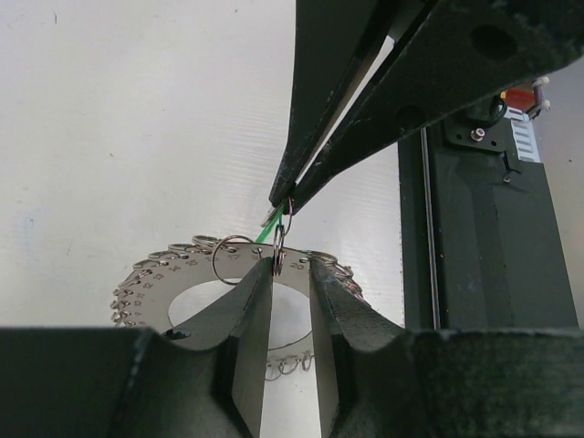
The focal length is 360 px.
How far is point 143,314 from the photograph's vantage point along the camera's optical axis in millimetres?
204

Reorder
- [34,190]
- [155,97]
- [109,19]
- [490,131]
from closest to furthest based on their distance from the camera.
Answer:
[34,190]
[155,97]
[109,19]
[490,131]

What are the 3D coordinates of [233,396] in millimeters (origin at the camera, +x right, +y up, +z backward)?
(-11, -31, -64)

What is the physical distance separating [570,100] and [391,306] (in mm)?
365

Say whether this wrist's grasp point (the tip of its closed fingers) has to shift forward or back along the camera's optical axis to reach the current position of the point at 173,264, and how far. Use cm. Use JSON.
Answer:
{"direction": "forward", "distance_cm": 2.5}

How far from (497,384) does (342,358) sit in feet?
0.110

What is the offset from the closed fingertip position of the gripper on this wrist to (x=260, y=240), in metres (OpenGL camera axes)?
(-0.014, 0.010, -0.018)

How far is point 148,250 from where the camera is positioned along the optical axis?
27.7 centimetres

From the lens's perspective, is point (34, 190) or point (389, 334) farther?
point (34, 190)

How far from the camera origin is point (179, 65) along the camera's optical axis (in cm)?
34.6

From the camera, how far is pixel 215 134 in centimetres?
32.6

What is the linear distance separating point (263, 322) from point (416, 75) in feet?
0.282

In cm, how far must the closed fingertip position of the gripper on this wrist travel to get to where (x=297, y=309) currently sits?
14.2

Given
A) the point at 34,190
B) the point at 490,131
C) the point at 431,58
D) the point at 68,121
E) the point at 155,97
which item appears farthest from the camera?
the point at 490,131

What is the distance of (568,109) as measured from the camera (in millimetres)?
428

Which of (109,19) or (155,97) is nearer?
(155,97)

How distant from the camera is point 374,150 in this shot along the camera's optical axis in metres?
0.107

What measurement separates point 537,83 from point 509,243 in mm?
228

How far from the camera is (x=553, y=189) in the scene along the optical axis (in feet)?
1.236

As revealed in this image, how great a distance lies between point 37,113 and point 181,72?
0.128 meters

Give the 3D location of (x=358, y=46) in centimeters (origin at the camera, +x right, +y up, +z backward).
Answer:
(1.5, 4.2, -8.4)

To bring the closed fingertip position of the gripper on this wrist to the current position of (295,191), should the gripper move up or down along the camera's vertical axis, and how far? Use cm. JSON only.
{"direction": "up", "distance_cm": 3.1}

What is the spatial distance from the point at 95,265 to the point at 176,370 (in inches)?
10.21

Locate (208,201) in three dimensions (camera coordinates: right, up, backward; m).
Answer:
(-0.072, 0.020, -0.302)

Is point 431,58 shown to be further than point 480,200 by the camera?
No

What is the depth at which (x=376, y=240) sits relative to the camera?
318mm

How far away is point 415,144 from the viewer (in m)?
0.372
